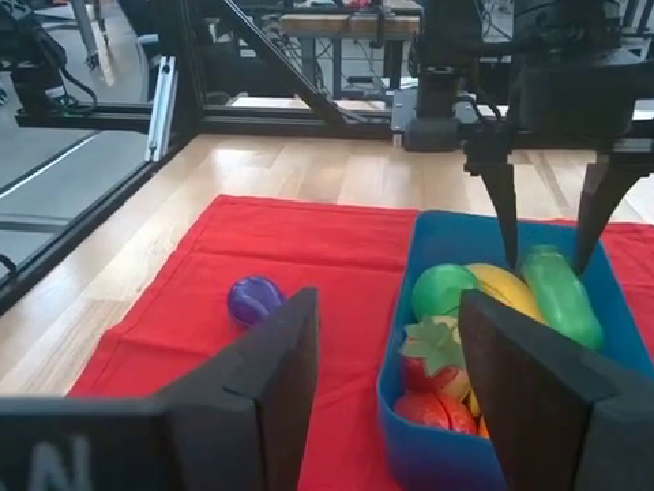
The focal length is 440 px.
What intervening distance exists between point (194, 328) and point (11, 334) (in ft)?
0.44

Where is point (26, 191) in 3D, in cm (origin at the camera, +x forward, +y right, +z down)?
(225.4, -151.9, -27.3)

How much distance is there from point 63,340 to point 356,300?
21.7 cm

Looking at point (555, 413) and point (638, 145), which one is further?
point (638, 145)

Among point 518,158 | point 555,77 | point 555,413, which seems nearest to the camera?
point 555,413

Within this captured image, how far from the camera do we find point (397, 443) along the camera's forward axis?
19.8 centimetres

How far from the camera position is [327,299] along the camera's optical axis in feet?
1.15

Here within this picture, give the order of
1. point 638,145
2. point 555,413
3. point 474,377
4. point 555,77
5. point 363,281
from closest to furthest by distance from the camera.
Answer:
point 555,413
point 474,377
point 555,77
point 638,145
point 363,281

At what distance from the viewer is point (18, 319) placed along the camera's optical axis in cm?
34.1

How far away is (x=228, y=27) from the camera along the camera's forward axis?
621mm

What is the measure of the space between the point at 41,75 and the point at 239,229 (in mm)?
447

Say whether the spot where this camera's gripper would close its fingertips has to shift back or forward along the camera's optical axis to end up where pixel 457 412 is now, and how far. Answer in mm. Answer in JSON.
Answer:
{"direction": "forward", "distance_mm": 102}

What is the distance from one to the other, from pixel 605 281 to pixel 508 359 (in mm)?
230

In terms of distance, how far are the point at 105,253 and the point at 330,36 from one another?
4.801 ft

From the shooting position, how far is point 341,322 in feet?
1.07

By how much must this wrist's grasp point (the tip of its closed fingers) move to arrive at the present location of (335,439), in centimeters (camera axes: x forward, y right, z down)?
(13.8, -0.9, 9.1)

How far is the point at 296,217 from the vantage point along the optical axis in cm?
45.2

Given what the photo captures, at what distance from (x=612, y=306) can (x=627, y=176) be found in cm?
7.7

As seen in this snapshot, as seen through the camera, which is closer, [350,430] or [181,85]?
[350,430]

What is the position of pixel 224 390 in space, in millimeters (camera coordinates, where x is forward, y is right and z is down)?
(62, -14, 20)

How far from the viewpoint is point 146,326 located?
0.33m

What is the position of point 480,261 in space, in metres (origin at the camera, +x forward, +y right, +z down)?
(0.331, 0.117, 0.012)

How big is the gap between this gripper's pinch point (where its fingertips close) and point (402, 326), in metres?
0.16

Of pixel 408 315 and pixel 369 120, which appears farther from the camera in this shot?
pixel 369 120

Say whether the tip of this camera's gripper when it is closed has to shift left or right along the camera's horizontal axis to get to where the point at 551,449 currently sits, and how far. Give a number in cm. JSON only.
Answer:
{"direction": "right", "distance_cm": 2.0}

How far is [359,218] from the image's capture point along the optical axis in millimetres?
447

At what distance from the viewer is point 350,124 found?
24.35 inches
